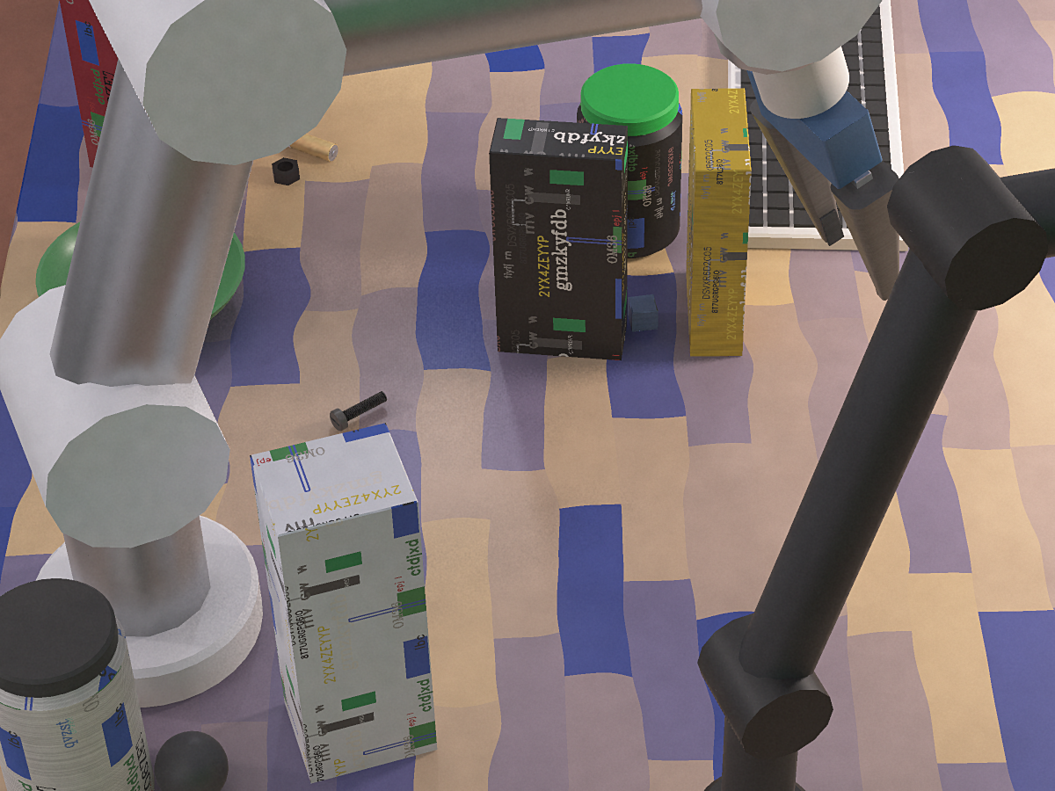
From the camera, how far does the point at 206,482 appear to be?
142.1 centimetres

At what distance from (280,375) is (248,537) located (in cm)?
15.3

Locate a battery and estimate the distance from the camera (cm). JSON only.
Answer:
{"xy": [316, 147], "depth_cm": 189.3}

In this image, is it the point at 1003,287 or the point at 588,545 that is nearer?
the point at 1003,287

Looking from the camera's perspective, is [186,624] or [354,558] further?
[186,624]

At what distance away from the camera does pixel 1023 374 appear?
1.710 meters

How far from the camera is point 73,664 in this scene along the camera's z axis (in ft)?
4.413

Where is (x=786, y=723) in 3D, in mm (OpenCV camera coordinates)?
(135, 172, 1307)

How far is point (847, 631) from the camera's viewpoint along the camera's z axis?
5.073 ft

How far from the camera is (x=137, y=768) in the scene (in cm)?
142.5

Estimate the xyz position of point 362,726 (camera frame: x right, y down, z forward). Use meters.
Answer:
(-0.096, 0.192, 1.450)

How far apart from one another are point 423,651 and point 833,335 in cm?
46.1

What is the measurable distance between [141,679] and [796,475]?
17.74 inches

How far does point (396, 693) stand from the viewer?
1.440 meters

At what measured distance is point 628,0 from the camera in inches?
52.42

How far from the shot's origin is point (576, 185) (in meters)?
1.627

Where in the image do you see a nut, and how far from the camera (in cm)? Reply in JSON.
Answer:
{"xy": [286, 171], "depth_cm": 187.5}

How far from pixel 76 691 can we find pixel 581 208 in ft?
1.611

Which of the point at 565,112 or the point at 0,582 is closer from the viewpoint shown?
the point at 0,582
